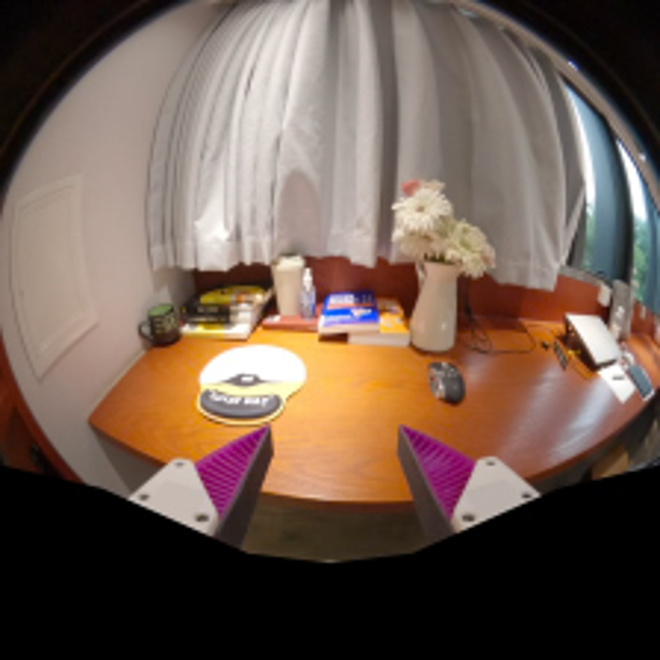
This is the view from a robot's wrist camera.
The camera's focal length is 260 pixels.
- How much farther than pixel (x=449, y=375) is pixel (x=325, y=139) from the camera?
- Approximately 79 millimeters
- Which is at less depth: pixel (x=346, y=287) or pixel (x=195, y=337)?
- Pixel (x=195, y=337)
- Check if pixel (x=446, y=413) is closer to camera than pixel (x=334, y=151). Reply YES or NO.
- YES
